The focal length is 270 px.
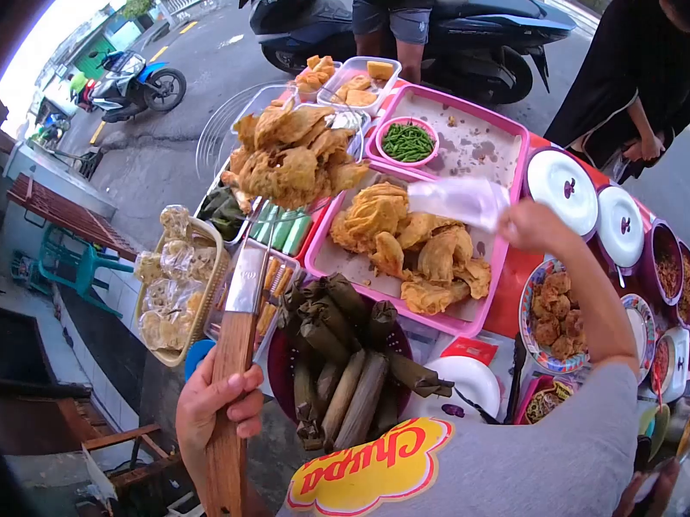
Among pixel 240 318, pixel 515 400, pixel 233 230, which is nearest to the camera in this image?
pixel 240 318

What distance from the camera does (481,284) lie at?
0.438 m

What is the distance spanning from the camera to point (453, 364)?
0.412 m

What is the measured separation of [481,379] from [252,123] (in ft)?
1.944

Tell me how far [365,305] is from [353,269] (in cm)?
13.9

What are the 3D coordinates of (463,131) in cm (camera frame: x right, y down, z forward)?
(29.2, -32.4, 56.4)

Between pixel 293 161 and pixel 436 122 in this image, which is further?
pixel 436 122

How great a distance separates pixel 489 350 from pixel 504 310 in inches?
3.96

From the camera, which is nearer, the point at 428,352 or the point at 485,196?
the point at 485,196

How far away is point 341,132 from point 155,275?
56.0cm

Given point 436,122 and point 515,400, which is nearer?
point 515,400

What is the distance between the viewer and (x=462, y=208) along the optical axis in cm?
40.9

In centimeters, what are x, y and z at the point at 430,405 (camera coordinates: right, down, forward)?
(15.0, 26.2, 40.0)

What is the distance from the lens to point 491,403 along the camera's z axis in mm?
384

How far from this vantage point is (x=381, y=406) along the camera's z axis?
340 mm

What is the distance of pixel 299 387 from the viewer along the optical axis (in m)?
0.378

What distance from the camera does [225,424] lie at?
169mm

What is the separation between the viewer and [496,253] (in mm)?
467

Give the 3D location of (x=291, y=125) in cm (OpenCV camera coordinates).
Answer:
(-7.9, -19.0, 34.0)

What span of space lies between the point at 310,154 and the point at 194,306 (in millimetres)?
401

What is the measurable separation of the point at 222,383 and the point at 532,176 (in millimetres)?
607

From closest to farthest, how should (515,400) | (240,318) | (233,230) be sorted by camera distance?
(240,318)
(515,400)
(233,230)

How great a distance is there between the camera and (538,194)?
1.374 feet
